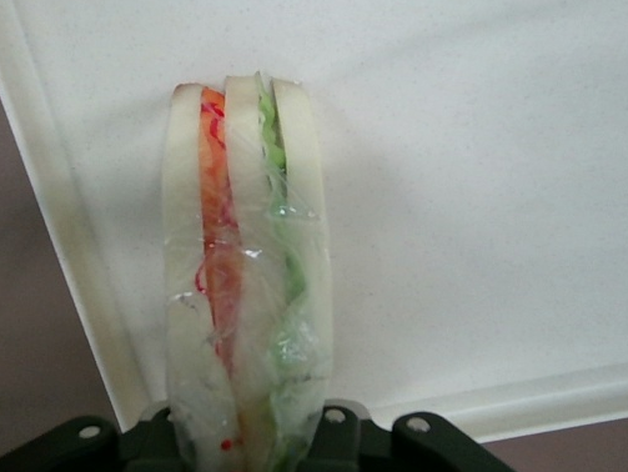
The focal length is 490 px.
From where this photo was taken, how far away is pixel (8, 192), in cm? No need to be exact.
about 19 cm

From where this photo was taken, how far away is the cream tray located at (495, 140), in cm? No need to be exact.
about 19 cm

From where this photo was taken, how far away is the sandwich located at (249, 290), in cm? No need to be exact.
about 11 cm

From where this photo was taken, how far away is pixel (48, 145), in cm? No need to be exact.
about 18 cm

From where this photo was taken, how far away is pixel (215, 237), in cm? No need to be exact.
about 12 cm

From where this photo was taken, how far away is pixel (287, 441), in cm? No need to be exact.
about 10 cm

